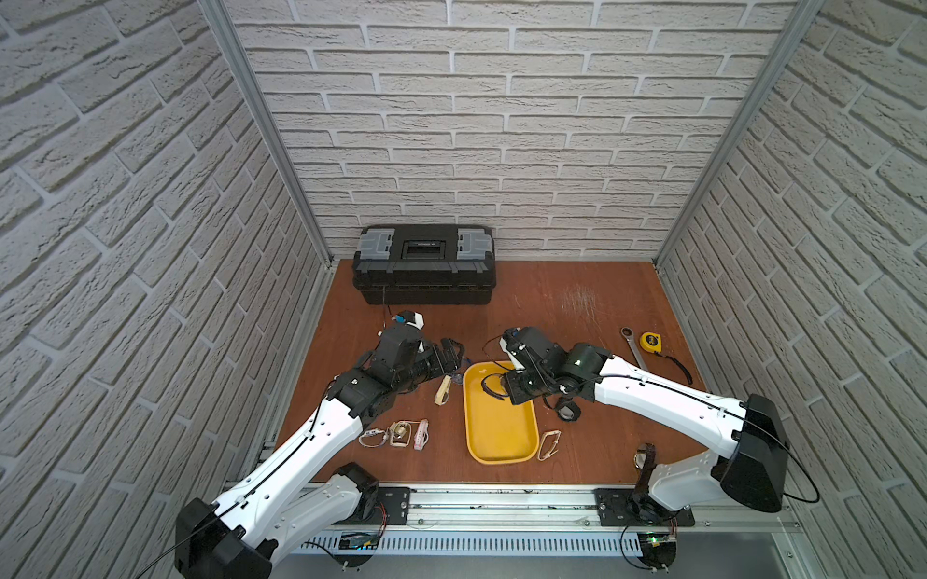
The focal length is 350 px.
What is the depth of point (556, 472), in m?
0.807
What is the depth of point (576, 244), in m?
1.231
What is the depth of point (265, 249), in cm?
91.3
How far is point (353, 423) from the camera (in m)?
0.497
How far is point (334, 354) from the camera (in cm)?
100.7
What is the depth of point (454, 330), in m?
1.052
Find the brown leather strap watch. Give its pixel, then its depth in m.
(645, 458), 0.780 m
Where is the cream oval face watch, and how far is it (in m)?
(548, 448), 0.834 m
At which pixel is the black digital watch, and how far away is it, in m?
(567, 409), 0.847 m
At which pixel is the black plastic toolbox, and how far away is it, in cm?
(413, 264), 97.3 cm
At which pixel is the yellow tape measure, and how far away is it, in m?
(651, 342), 0.997 m
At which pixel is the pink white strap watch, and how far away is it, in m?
(422, 436), 0.817 m
